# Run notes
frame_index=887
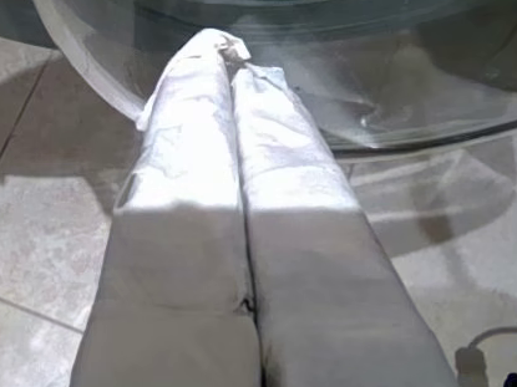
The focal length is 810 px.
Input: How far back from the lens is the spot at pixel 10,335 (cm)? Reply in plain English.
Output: Maybe 72.5 centimeters.
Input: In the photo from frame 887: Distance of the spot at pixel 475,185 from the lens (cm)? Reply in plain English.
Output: That's 81.0 centimeters.
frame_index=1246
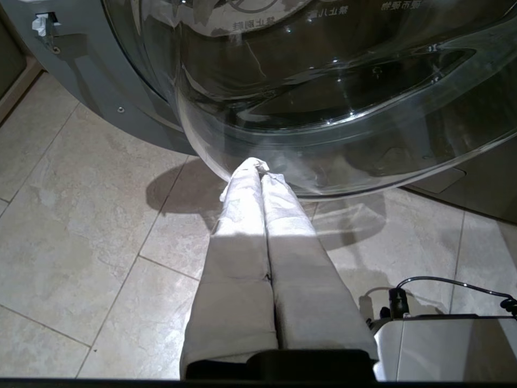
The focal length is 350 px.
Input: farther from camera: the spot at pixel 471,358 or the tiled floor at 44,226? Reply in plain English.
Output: The tiled floor at 44,226 sits farther back.
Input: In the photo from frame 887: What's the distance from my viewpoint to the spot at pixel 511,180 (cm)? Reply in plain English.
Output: 81.7 centimeters, roughly.
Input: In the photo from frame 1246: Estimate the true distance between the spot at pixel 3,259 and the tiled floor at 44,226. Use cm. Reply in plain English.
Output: Roughly 10.6 centimeters.
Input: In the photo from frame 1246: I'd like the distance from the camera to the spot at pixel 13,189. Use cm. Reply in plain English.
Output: I'd say 76.9 centimeters.
